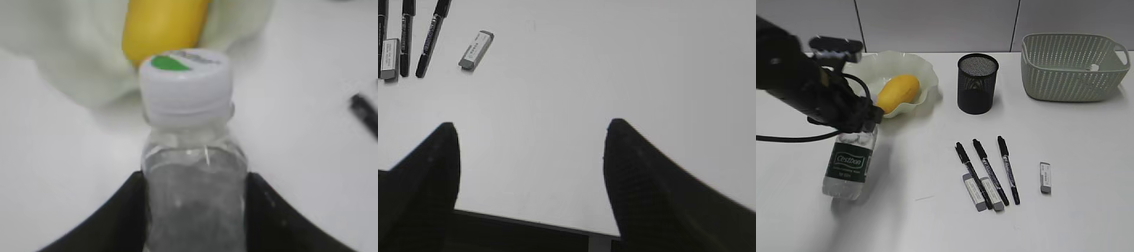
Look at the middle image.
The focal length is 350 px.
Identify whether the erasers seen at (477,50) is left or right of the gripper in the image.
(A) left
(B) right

A

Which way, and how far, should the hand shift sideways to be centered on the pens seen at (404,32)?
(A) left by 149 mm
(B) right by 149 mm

A

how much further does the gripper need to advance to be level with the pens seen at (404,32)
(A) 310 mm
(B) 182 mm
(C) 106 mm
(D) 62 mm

A

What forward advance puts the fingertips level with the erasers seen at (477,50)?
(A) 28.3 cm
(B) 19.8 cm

A

